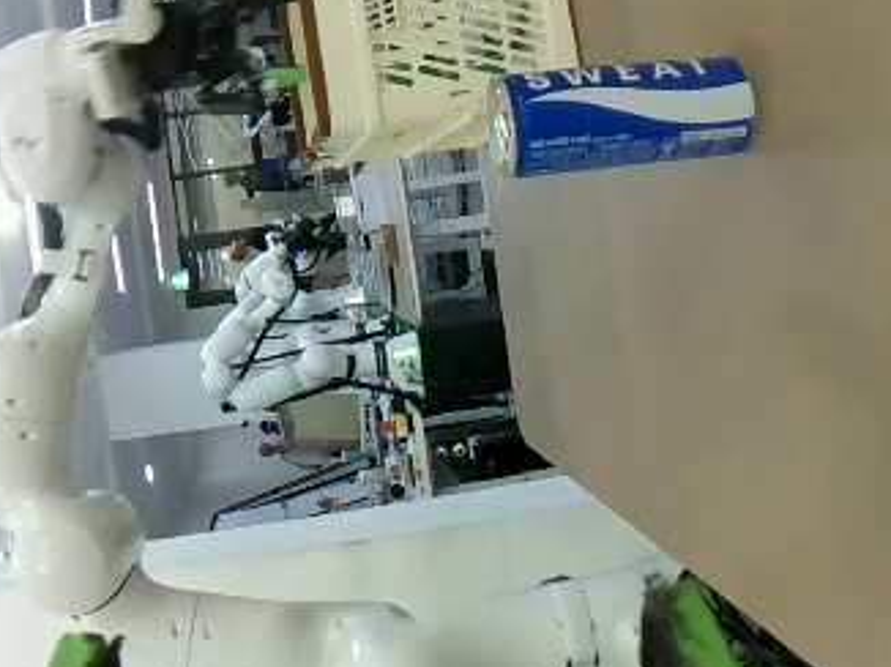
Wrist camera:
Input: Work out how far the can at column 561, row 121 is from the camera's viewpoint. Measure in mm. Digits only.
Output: 457
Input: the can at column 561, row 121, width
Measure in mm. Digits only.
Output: 49
